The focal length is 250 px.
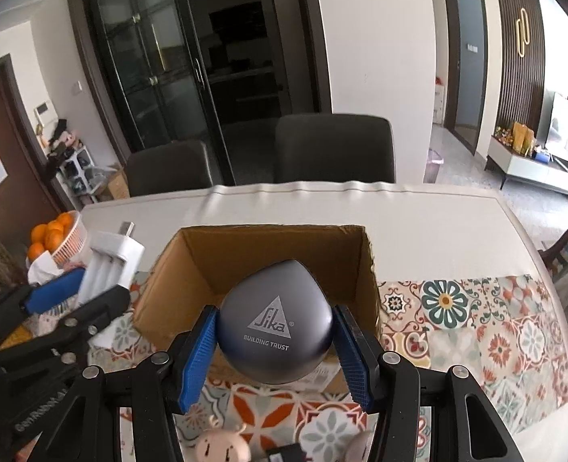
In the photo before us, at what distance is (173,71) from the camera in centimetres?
123.8

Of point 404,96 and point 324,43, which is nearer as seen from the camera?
point 324,43

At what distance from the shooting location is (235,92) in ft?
9.626

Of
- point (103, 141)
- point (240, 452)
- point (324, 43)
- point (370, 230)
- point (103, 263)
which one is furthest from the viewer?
point (103, 141)

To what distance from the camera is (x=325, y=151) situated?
72.7 centimetres

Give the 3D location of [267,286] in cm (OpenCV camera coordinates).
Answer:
(-0.7, 2.5, 10.7)

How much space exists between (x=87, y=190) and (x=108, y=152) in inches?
13.68

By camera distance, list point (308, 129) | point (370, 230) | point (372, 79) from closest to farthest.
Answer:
1. point (370, 230)
2. point (308, 129)
3. point (372, 79)

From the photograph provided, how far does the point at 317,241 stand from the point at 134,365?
353 millimetres

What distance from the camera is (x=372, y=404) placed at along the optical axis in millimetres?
59

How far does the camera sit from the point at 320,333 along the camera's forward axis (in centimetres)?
9.6

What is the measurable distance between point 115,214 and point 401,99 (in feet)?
4.730

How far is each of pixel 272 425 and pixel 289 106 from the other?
1.650 m

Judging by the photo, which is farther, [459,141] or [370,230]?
[459,141]

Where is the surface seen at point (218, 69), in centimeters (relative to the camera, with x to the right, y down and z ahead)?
(-88.1, -228.3, 286.5)

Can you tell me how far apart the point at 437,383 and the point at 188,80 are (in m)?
1.723

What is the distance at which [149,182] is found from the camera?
29.42 inches

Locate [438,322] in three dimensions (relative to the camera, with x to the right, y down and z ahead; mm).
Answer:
(239, 136, 308)

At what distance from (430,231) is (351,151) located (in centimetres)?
36.6

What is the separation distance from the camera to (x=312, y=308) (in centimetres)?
10.0

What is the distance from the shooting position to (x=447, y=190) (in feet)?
1.759

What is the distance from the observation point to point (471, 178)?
6.053ft

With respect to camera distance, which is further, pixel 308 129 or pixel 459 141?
pixel 459 141
